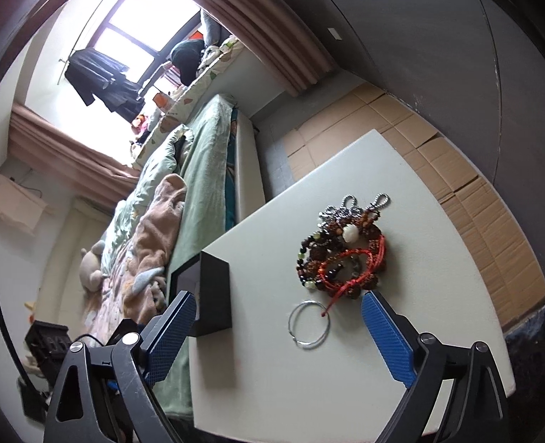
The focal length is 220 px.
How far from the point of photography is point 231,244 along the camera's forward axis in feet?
1.267

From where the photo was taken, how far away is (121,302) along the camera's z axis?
0.510 m

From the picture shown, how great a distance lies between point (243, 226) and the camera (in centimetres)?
38.7

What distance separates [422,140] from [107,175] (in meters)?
2.367

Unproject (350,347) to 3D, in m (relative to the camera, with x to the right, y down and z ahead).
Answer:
(0.075, 0.121, 0.177)

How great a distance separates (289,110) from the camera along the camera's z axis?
1469 millimetres

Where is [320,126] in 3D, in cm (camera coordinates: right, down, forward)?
(26.6, -54.0, 114.3)

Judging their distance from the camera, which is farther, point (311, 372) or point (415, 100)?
point (415, 100)

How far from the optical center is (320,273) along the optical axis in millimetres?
205

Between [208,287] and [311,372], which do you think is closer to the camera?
[311,372]

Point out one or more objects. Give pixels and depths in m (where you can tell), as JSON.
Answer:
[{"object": "ring", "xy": [309, 324]}, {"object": "box", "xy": [210, 296], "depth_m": 0.295}]

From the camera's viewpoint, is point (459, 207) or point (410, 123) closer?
point (459, 207)

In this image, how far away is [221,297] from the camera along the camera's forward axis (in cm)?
31.2

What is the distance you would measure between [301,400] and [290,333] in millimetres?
81

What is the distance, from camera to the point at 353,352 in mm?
173

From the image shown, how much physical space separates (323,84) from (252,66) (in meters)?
0.534

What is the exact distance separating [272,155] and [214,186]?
0.713 metres

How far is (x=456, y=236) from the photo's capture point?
0.149 meters
